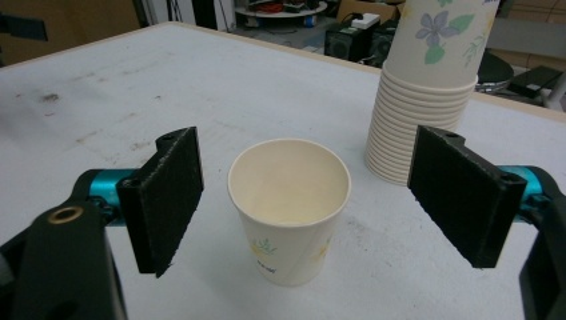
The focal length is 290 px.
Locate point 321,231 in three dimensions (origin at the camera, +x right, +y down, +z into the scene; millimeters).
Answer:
(20, 37, 150)

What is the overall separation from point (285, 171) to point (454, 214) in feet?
0.41

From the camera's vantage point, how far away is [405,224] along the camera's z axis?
0.779 feet

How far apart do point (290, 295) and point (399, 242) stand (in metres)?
0.10

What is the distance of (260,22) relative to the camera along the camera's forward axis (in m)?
2.89

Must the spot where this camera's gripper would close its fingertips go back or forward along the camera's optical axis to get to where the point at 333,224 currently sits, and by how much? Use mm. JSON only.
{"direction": "forward", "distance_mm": 44}

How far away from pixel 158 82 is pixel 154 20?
171.8 cm

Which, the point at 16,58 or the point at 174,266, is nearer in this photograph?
the point at 174,266

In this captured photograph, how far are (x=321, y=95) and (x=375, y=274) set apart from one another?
10.51 inches

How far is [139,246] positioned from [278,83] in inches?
15.61

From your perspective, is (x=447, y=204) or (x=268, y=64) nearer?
(x=447, y=204)

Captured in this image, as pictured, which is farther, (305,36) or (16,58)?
(305,36)

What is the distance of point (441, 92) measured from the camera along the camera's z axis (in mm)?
209

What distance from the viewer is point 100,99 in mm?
409

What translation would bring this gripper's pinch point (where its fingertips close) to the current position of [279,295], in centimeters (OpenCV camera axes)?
(-1.1, 8.5, 8.3)

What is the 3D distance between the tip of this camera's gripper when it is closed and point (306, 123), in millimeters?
248

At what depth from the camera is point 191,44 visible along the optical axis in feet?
1.89

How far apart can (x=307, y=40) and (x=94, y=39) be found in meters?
1.61

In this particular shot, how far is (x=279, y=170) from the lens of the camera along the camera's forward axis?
200 millimetres

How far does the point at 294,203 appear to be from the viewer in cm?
21.0

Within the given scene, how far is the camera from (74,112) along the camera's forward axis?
38.2cm

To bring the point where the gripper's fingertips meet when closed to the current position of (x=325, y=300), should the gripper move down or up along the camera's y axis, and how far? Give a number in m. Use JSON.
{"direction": "down", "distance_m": 0.087}

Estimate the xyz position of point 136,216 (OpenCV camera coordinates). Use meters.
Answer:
(-0.034, 0.014, 0.068)

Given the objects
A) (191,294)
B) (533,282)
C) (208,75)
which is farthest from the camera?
(208,75)

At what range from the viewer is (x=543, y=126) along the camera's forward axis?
344 millimetres

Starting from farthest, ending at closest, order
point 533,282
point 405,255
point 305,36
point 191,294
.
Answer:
point 305,36 → point 405,255 → point 191,294 → point 533,282

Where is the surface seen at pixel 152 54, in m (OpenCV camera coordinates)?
(-0.244, -0.198, 0.542)
